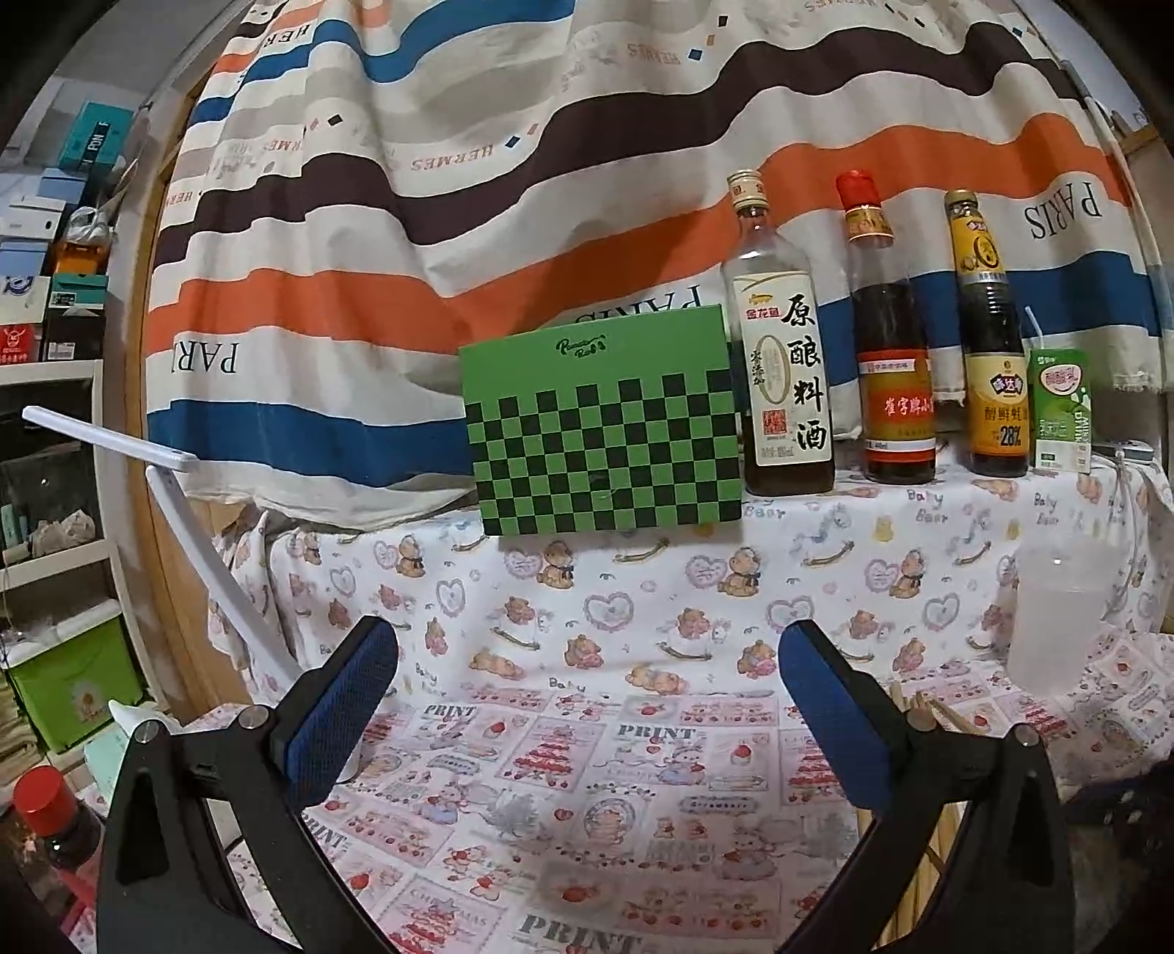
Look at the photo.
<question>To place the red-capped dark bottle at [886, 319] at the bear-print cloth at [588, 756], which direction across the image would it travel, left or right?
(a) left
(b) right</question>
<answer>(a)</answer>
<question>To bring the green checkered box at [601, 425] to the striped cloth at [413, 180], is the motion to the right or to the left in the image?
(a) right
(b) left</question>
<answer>(b)</answer>
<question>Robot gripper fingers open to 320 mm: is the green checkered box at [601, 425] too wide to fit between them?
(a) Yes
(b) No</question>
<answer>(b)</answer>
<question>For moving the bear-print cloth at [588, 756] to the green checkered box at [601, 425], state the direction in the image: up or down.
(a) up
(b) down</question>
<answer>(a)</answer>
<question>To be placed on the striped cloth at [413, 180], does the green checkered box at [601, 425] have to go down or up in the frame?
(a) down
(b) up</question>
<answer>(b)</answer>
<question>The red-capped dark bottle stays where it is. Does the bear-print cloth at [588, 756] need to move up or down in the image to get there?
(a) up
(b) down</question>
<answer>(a)</answer>
